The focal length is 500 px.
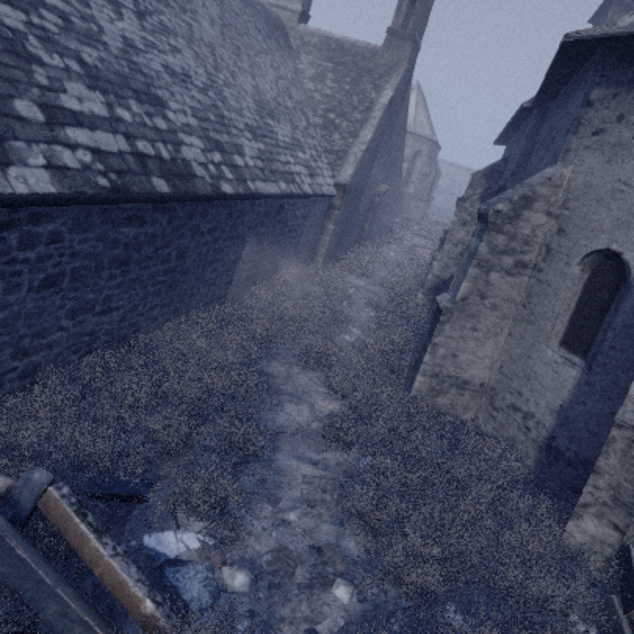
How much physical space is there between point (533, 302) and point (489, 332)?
96 centimetres

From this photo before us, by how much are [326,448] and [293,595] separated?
2.50 meters

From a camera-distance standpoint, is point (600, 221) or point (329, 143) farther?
point (329, 143)

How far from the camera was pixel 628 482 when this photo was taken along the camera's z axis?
6015 millimetres

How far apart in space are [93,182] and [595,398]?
7.68 meters

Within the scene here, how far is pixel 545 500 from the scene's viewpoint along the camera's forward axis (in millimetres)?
7454

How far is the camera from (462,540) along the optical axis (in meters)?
6.14

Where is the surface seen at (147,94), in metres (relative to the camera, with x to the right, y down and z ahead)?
(-2.77, -3.73, 8.27)

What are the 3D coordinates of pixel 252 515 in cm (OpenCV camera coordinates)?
(-69, 223, 611)

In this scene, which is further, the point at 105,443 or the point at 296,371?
the point at 296,371

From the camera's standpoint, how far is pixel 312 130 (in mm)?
17404

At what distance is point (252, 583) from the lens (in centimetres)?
527

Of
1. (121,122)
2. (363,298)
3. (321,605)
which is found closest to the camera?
(321,605)

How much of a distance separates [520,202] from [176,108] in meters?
6.36

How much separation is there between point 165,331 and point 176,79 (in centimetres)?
479

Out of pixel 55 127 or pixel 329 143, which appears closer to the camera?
pixel 55 127

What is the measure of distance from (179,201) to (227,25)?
9067 millimetres

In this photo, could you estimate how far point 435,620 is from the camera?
17.3ft

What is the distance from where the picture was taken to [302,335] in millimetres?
11292

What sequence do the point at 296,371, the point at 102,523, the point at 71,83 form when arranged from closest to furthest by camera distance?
1. the point at 102,523
2. the point at 71,83
3. the point at 296,371

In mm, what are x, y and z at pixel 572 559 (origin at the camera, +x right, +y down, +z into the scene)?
(3163, 2947, 6230)

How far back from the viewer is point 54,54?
260 inches

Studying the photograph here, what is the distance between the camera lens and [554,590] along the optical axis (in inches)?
227
